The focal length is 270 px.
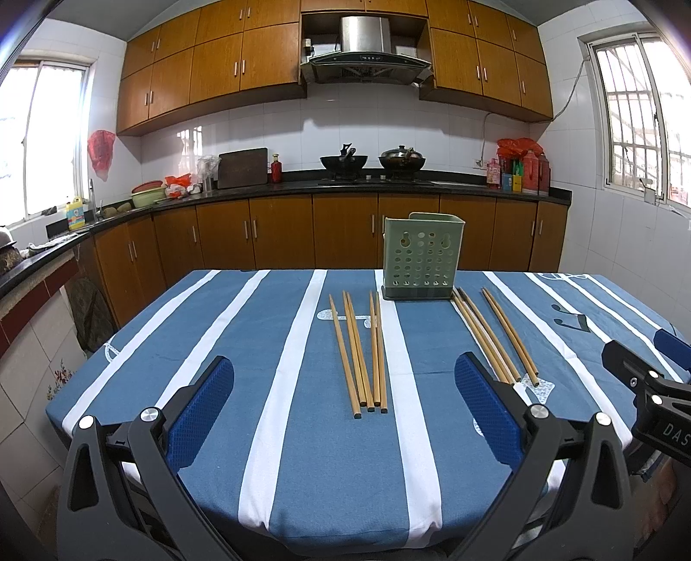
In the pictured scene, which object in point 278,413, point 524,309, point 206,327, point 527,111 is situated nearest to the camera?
point 278,413

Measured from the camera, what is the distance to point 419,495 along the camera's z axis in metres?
0.151

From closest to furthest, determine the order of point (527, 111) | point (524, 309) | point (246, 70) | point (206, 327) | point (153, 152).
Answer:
point (206, 327) < point (524, 309) < point (246, 70) < point (527, 111) < point (153, 152)

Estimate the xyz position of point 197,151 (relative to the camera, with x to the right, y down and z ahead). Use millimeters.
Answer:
(-1238, -1087, 1811)

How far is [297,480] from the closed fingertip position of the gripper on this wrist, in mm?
138

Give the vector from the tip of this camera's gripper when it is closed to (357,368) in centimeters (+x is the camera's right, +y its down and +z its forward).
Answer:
(1.5, 6.6, 16.2)

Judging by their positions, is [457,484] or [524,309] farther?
[524,309]

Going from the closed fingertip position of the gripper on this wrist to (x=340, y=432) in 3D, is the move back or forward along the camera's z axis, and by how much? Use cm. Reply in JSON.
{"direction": "forward", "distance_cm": 8.7}

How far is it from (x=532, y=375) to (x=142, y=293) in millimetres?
1892

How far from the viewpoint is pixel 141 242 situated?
1344 mm

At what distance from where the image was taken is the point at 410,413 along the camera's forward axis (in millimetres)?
234

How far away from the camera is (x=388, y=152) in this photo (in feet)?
5.282

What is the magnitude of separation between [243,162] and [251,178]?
0.518ft

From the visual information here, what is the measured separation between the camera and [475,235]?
1.568m

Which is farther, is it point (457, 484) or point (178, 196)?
point (178, 196)

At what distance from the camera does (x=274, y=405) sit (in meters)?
0.244

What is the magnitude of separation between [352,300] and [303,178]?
171.7 centimetres

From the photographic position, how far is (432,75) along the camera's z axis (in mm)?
1370

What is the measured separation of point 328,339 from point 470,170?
2143 millimetres

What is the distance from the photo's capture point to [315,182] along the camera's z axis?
1679mm

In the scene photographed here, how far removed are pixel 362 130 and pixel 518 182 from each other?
1.325 m

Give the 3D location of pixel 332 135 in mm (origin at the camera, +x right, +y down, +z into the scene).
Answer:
(-90, -1105, 1823)

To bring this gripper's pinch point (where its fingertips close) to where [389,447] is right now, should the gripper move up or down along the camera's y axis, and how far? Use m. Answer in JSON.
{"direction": "down", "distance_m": 0.113}

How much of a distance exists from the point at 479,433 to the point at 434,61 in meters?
2.031

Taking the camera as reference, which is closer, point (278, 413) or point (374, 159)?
point (278, 413)

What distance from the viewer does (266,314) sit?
0.417m

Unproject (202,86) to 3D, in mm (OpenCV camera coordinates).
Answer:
(-998, -1364, 1299)
